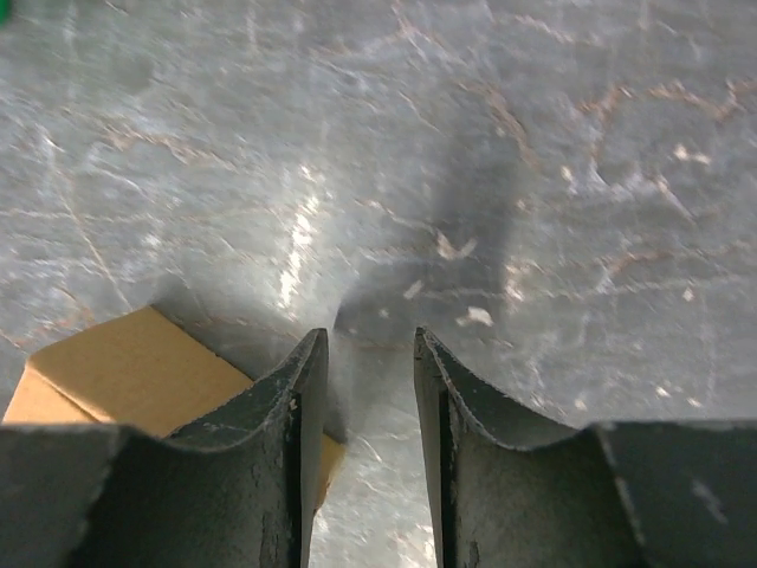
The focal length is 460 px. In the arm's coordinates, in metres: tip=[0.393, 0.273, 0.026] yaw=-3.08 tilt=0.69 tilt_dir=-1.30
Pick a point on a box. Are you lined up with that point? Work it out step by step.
Box: pixel (133, 369)
Going straight down, the gripper lands at: (374, 331)
Gap right in the image ≈ -0.068 m
Gap up in the image ≈ -0.005 m
Image right, in the arm's axes = (cos(yaw), sin(yaw)) = (cos(-3.08), sin(-3.08)) = (-0.998, -0.062)
Image up, in the arm's axes = (-sin(yaw), cos(yaw)) = (0.062, -0.998)
Move = gap right · image right + gap up · image up = -0.068 · (-0.998, -0.062) + (-0.005) · (0.062, -0.998) = (0.068, 0.009) m
Goal = tip + move = (0.393, 0.273) + (0.068, 0.009) = (0.461, 0.282) m
Length of the move = √(0.068² + 0.009²) = 0.069 m
Lined up (within 0.02 m)? 0.069 ≥ 0.02, so no
